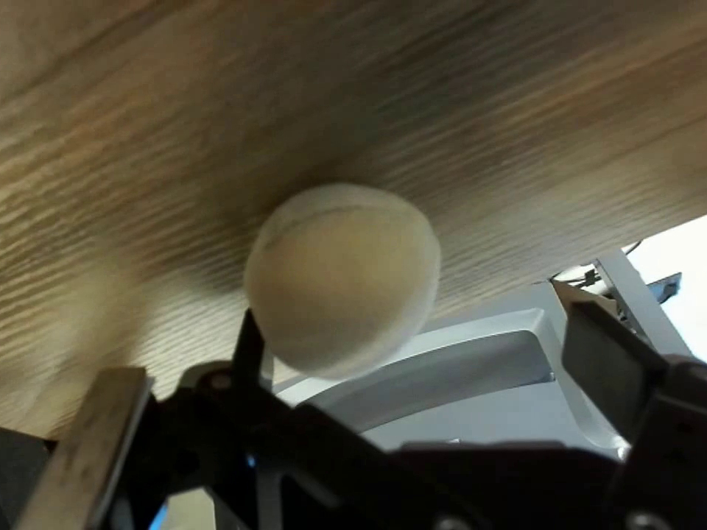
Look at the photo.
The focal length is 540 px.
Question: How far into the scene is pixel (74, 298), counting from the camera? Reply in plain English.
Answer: That's 144 mm.

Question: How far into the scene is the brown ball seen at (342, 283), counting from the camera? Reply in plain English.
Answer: That's 124 mm.

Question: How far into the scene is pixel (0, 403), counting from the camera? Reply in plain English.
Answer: That's 182 mm.

